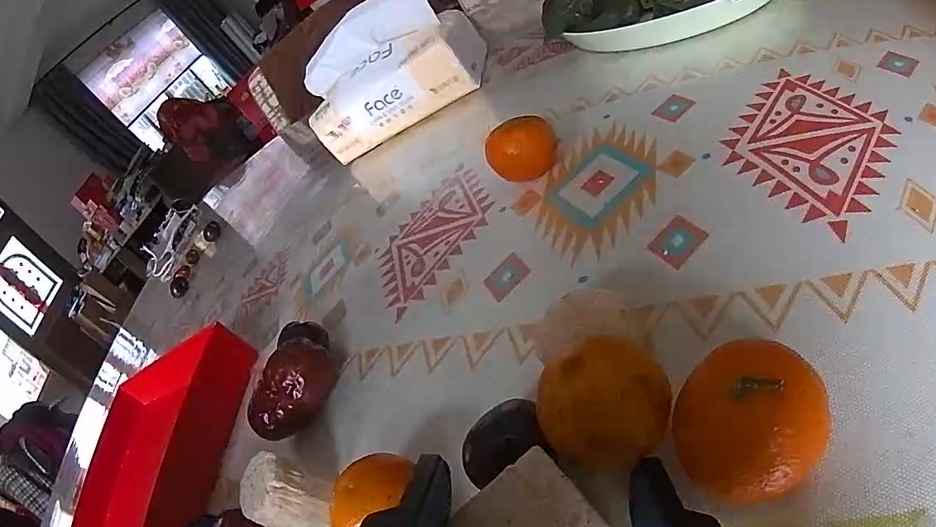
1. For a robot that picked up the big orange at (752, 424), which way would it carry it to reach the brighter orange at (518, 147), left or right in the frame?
Left
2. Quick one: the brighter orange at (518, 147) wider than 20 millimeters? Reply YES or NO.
YES
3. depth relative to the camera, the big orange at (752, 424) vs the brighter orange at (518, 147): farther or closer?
Closer
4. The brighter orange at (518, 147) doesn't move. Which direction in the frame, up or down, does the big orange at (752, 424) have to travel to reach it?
Up
